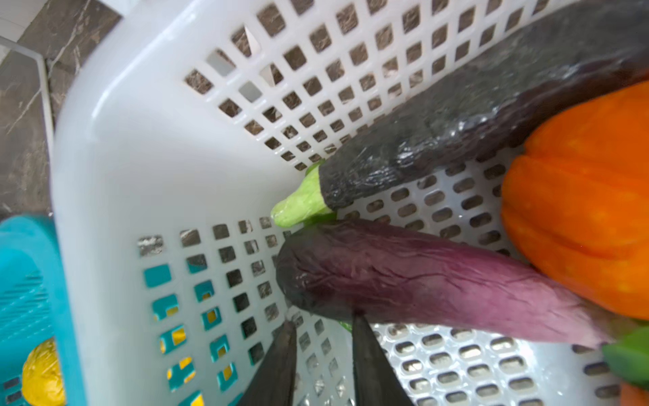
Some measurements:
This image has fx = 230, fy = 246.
Looking at the darker eggplant at [474, 116] and the surface at [184, 23], what sits nearer the lens is the surface at [184, 23].
Relative to the camera, the surface at [186, 68] sits at a depth of 7.7 cm.
In terms of distance to the camera, between the surface at [466, 306] and the surface at [291, 134] the larger belongs to the surface at [291, 134].
By my estimate, the surface at [522, 69] is 9.0 cm from the camera.
The direct distance between the darker eggplant at [474, 116] and the surface at [466, 306] works out to 7.6 cm.
